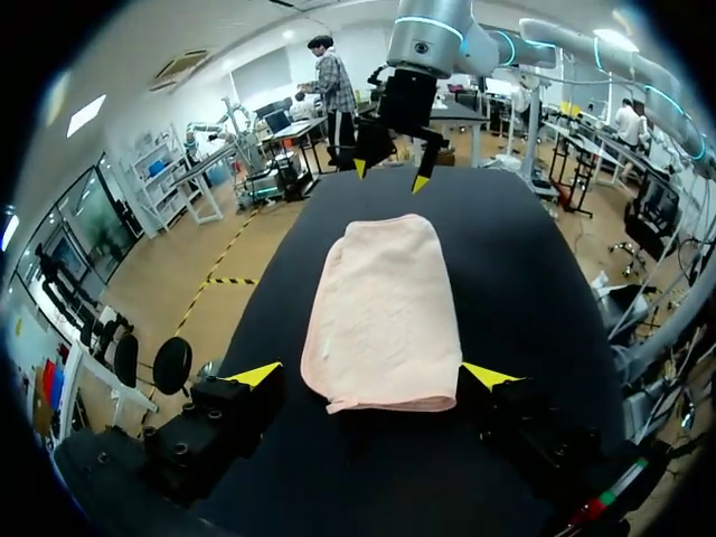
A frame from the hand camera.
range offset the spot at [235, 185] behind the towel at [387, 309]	2.31 m.
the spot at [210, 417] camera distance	0.06 m.
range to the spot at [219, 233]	2.17 m.
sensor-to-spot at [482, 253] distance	0.42 m.
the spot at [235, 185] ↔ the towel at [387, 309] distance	3.21 m.
